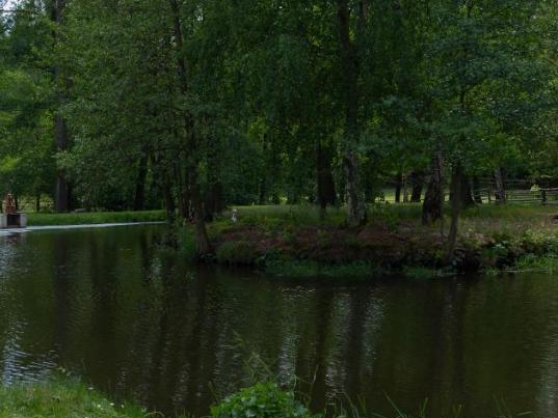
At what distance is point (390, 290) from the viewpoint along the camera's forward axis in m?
14.7

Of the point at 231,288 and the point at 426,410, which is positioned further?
the point at 231,288

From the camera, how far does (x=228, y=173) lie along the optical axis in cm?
1858

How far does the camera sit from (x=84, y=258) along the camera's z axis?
1940cm

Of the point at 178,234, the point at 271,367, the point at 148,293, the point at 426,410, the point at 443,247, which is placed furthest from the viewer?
the point at 178,234

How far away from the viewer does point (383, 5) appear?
51.5 feet

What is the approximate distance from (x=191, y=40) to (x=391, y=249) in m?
6.72

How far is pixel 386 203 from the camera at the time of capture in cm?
2702

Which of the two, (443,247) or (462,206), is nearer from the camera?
(443,247)

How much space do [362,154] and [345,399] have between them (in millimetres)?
8850

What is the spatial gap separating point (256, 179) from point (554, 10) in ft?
28.0

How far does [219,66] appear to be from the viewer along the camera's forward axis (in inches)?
682

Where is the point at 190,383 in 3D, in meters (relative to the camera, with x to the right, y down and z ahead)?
(-1.01, 1.96, 8.52)

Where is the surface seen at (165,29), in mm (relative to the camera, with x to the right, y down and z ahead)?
(-2890, -4581, 18627)

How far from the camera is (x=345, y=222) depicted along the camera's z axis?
18.8 meters

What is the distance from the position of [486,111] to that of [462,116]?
810 mm

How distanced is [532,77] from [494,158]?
2488 millimetres

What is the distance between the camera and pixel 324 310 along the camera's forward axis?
12.8 metres

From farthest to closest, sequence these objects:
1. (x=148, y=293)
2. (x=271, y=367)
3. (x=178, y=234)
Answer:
(x=178, y=234) → (x=148, y=293) → (x=271, y=367)

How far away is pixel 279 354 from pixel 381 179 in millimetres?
16321

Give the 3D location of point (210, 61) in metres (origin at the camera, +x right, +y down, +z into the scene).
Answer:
(-1.62, -3.48, 17.33)

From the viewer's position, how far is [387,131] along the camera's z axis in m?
16.6

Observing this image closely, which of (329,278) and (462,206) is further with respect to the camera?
(462,206)
